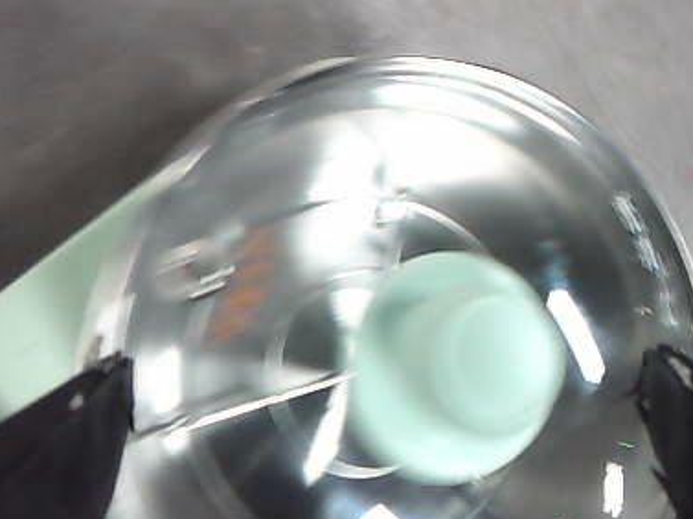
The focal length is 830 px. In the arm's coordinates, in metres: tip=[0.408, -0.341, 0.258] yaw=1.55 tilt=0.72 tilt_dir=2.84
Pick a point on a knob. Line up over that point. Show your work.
Knob: pixel (454, 365)
Going straight down, the gripper lands at: (264, 432)
Gap right in the picture ≈ 0.021 m
Gap up in the picture ≈ 0.006 m
Picture right, in the arm's axes = (cos(yaw), sin(yaw)) = (cos(1.55), sin(1.55)) = (0.021, 1.000)
Picture up, in the arm's axes = (-sin(yaw), cos(yaw)) = (-1.000, 0.021)
Move = gap right × picture right + gap up × picture up = 0.021 × (0.021, 1.000) + 0.006 × (-1.000, 0.021) = (-0.006, 0.021) m
New position = tip + move = (0.408, -0.341) + (-0.006, 0.021) = (0.402, -0.320) m
Length of the move = √((-0.006)² + 0.021²) = 0.022 m
Lined up before moving (within 0.02 m)? 0.022 ≥ 0.02, so no
